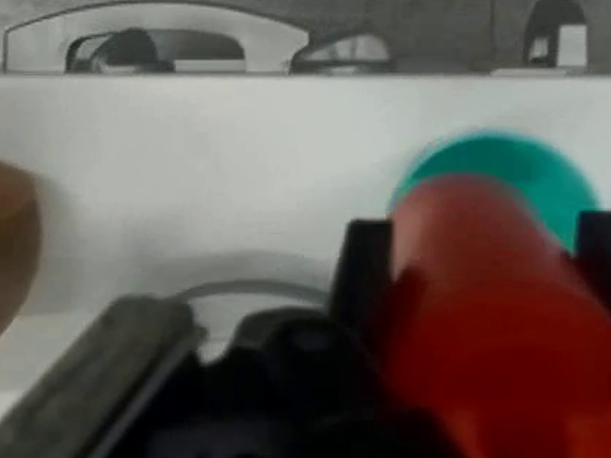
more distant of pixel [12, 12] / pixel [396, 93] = Pixel [12, 12].
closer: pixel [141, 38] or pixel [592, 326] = Pixel [592, 326].
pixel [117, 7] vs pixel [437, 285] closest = Pixel [437, 285].
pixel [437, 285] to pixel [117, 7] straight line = 313 mm.
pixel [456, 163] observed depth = 296 mm.
